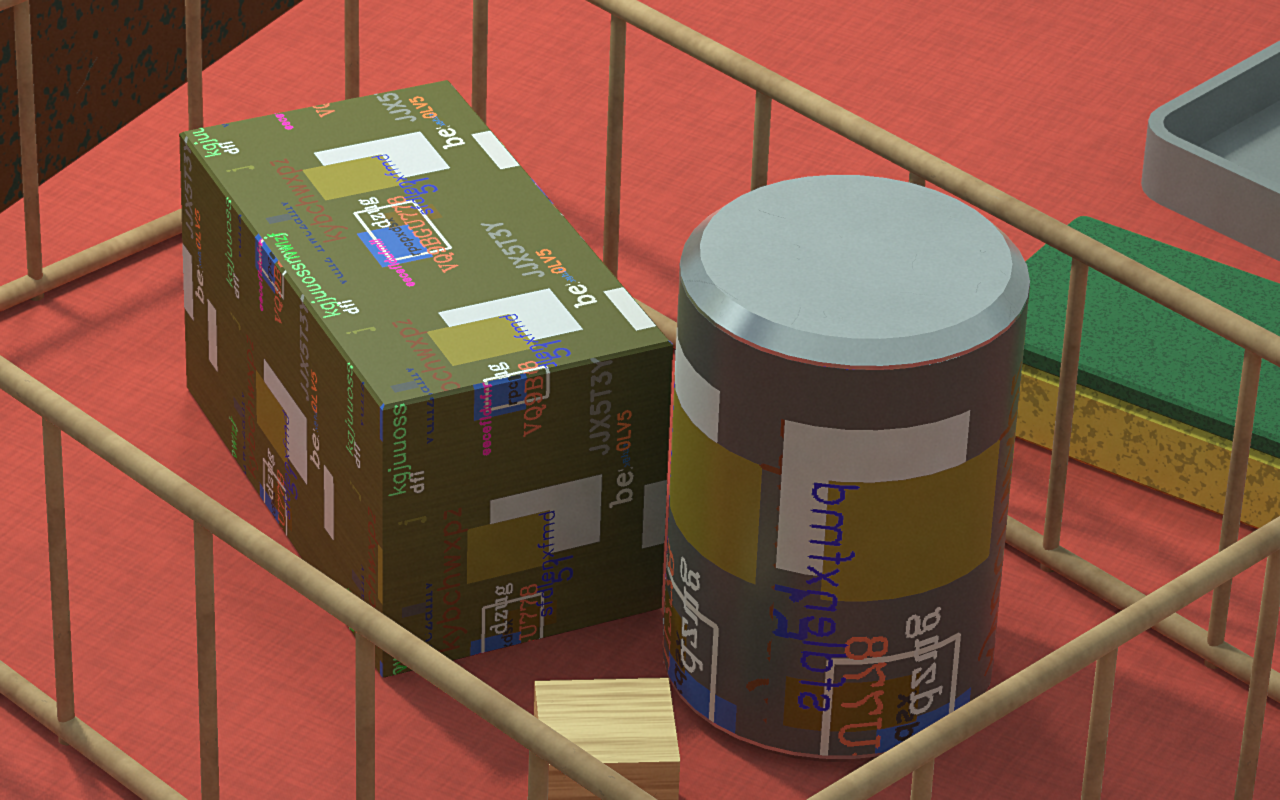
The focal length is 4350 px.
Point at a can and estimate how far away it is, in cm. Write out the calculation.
Pixel: (840, 462)
Endpoints: (808, 759), (864, 176)
Size in pixels = sqrt((864 - 808)^2 + (759 - 176)^2) = 586 px
True size ≈ 12.7 cm
Depth = focal length * true size / size in pixels = 4350 * 12.7 / 586 = 94.3 cm
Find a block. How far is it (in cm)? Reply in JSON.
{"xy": [614, 731], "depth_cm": 91.1}
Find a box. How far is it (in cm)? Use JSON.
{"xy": [426, 370], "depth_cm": 94.2}
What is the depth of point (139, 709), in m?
0.958
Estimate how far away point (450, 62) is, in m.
1.206
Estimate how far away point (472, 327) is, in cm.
95.7
